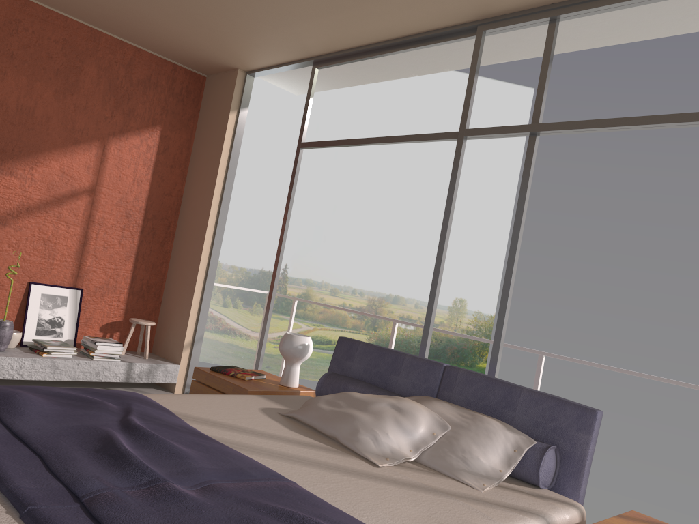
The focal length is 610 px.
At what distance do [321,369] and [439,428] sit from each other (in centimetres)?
2027

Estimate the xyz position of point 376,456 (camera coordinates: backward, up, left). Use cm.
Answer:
(-255, -82, -11)

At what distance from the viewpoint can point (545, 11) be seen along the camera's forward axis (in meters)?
3.65

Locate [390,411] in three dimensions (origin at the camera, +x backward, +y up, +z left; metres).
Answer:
(-2.79, -0.69, -0.19)

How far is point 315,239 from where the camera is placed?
2279 centimetres

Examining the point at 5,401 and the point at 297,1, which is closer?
the point at 5,401

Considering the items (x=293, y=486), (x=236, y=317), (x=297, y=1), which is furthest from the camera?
(x=236, y=317)

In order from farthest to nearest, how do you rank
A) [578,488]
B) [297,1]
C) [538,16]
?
[297,1] > [538,16] > [578,488]

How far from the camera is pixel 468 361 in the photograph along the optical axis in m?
23.2

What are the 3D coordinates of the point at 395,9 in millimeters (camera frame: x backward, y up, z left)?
(-4048, 1691, -308)

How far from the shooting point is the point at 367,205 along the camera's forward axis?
2302 cm

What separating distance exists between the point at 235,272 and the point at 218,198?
55.6ft

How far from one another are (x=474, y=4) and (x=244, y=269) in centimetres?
1940

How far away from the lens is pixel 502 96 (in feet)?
77.6

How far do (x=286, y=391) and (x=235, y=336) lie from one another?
19.1 m

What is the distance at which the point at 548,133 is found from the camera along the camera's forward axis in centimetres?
355

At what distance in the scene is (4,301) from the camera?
513cm

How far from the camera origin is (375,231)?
23.0 m

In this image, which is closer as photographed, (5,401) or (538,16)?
(5,401)

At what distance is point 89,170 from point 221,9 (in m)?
2.01

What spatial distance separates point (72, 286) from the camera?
18.1 feet

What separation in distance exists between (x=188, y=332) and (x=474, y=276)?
18.7 m
